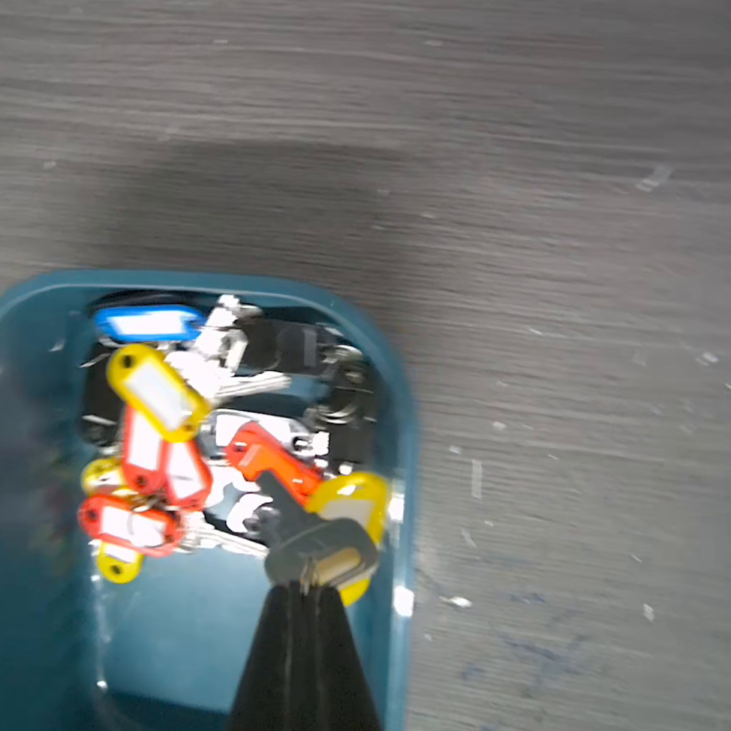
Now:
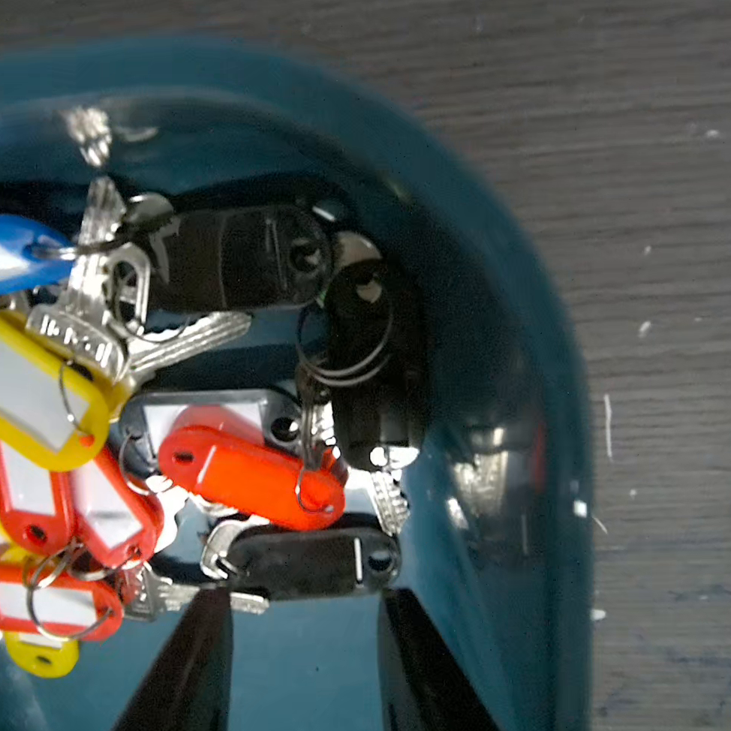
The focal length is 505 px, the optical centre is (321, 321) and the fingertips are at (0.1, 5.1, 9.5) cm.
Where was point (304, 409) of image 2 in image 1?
[311, 434]
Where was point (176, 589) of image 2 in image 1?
[212, 533]
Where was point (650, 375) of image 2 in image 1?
[500, 453]
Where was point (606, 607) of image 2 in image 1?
[470, 598]
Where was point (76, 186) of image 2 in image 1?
[213, 294]
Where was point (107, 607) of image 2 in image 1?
[170, 535]
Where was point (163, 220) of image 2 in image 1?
[256, 319]
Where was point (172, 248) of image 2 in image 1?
[257, 334]
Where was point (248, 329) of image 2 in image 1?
[287, 384]
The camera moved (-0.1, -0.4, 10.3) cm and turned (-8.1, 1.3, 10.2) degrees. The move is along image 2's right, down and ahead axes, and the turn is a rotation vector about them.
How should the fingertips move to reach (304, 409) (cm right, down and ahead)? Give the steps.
Same point in image 1: (311, 434)
Lens distortion: small, but non-square pixels can throw off triangulation
Depth ≈ 11.4 cm
Right of the camera = (x − centre x) × depth / focal length = (304 − 321) × 11.4 / 505 = -0.4 cm
Down from the camera = (y − centre y) × depth / focal length = (409 − 321) × 11.4 / 505 = 2.0 cm
From the fingertips = (right, down, depth) − fingertips = (-0.4, 2.0, 11.4) − (0.1, 5.1, 9.5) = (-0.5, -3.1, 1.9) cm
Is that point where the fingertips would close? no
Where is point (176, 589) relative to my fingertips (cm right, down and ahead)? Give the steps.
Same point in image 1: (212, 533)
Lens distortion: small
Without the rotation = (212, 533) rotated by (8.1, -1.3, -10.2) degrees = (237, 470)
Shift in y = 470 − 589 = -119 px
Pixels from centre = 470 − 321 = 149 px
Depth = (focal length × move down − pixels from centre × move ahead) / shift = (505 × (-0.4) − 149 × 10.3) / (-119) = (-202 − 1534.7) / (-119) = -1736.7 / (-119) = 14.6 cm
Right of the camera ≈ -4.1 cm
Down from the camera ≈ 7.2 cm
From the fingertips = (right, down, depth) − fingertips = (-4.1, 7.2, 14.6) − (0.1, 5.1, 9.5) = (-4.2, 2.1, 5.1) cm
Is that point where the fingertips would close? no
